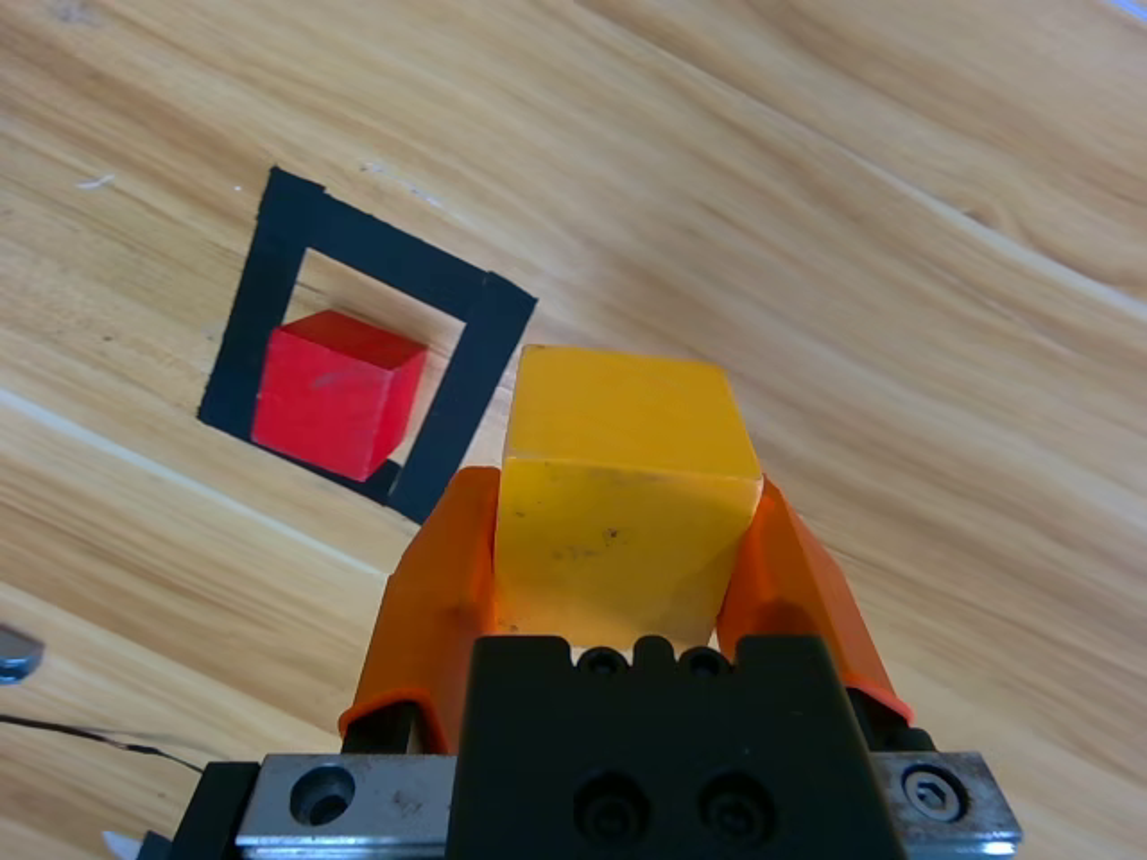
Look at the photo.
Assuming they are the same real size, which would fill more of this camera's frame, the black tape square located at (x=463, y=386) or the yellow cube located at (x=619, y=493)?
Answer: the yellow cube
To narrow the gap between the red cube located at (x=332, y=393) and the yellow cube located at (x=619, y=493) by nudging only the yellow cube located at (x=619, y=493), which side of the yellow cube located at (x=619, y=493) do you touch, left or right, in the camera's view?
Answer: right
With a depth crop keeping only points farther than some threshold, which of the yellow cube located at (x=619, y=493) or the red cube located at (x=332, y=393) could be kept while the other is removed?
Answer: the red cube
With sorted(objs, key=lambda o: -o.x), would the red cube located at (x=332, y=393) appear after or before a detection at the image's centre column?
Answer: after
